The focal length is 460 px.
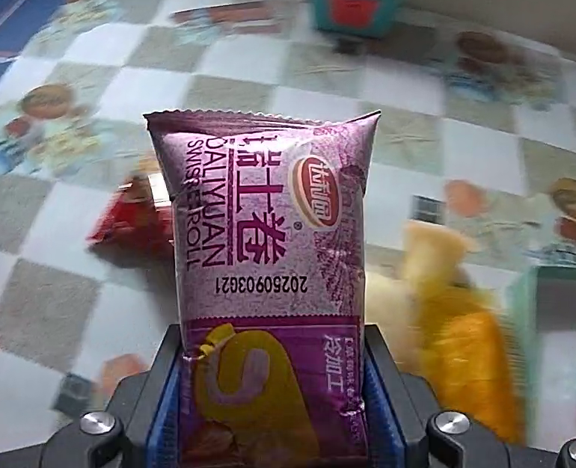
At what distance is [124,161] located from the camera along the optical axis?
0.306 metres

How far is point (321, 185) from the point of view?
0.343 feet

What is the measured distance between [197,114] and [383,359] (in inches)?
3.02

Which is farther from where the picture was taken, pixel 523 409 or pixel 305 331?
pixel 523 409

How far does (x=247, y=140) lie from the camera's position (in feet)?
0.353

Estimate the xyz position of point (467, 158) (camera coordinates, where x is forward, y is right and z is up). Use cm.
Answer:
(32.2, 13.4, 5.6)

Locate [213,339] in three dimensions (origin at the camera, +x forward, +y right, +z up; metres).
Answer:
(0.093, -0.015, -0.022)

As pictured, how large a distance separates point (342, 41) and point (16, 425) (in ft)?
1.267

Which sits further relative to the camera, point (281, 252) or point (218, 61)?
point (218, 61)

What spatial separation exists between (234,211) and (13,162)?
285 millimetres

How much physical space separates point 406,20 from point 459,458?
42.3 centimetres

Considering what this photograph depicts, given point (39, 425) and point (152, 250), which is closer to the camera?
point (39, 425)

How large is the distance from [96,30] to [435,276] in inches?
14.53

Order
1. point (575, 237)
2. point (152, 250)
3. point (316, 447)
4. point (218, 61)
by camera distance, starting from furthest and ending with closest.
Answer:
point (218, 61), point (575, 237), point (152, 250), point (316, 447)

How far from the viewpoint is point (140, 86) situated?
34.3 centimetres

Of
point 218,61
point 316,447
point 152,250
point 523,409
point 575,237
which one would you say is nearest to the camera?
point 316,447

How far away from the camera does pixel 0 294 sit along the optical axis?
25.1 cm

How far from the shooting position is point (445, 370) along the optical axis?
218 mm

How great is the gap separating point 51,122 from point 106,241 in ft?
0.414

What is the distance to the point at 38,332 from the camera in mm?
242

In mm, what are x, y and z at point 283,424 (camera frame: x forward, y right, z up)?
(92, -1, -41)

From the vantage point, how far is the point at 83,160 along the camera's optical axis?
30.5 centimetres

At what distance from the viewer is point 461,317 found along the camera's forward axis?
228 millimetres
